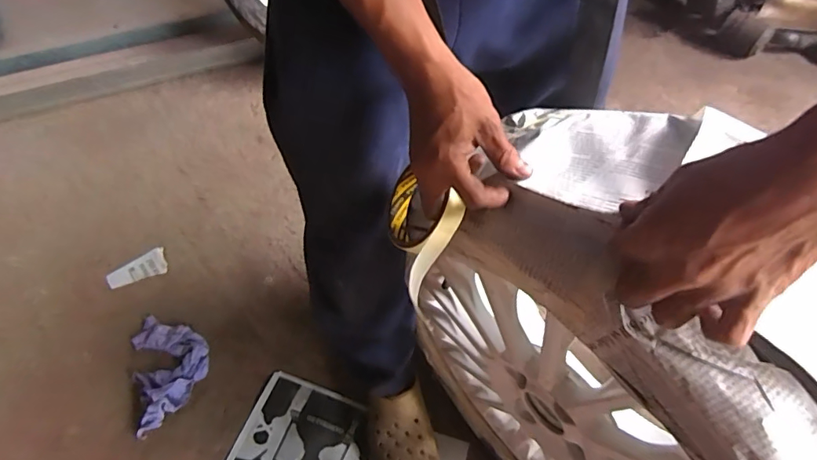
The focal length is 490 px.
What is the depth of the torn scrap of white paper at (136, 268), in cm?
107.1
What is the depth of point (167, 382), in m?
0.890
